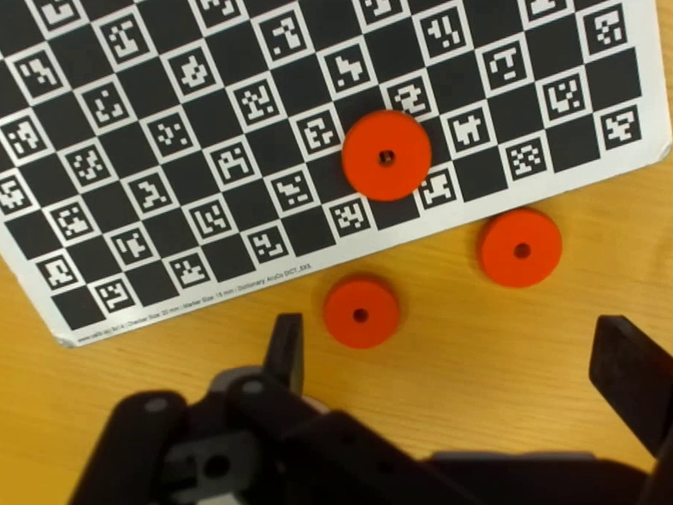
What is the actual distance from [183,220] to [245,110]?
0.190 ft

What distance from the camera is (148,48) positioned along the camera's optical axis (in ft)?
0.726

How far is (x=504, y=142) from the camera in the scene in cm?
22.9

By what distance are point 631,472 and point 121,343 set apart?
249 millimetres

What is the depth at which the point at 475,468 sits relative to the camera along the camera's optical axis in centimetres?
9.3

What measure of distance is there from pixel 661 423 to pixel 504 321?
0.139 meters

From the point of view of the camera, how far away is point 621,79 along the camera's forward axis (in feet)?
0.714

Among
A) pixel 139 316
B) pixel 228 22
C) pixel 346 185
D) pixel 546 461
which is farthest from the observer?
pixel 139 316

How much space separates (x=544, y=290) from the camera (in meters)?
0.257

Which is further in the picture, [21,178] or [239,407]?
[21,178]

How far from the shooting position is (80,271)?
26.1 cm

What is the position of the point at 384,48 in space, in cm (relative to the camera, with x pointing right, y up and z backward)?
(1.9, 8.2, -21.7)

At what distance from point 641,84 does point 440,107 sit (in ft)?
0.267

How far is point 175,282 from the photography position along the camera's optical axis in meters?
0.261

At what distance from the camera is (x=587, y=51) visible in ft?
0.704

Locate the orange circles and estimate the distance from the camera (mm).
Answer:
(361,329), 257 mm

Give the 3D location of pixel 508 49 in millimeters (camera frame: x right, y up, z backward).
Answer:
(69, 81, -215)
